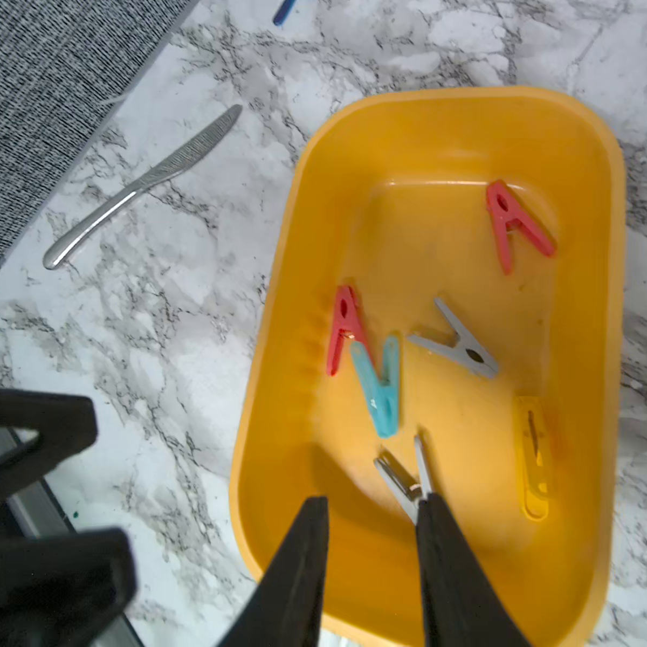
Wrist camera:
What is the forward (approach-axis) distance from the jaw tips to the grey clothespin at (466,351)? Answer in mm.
123

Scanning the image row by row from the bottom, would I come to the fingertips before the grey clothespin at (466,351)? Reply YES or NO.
YES.

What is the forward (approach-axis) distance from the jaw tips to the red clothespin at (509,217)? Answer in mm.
162

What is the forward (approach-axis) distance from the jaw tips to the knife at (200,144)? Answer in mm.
285

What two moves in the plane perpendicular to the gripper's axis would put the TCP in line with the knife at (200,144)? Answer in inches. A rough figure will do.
left 6, then up 3

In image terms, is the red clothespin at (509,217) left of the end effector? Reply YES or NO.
NO.

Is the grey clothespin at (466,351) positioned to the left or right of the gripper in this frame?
right

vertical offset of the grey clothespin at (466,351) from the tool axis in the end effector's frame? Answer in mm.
down 28

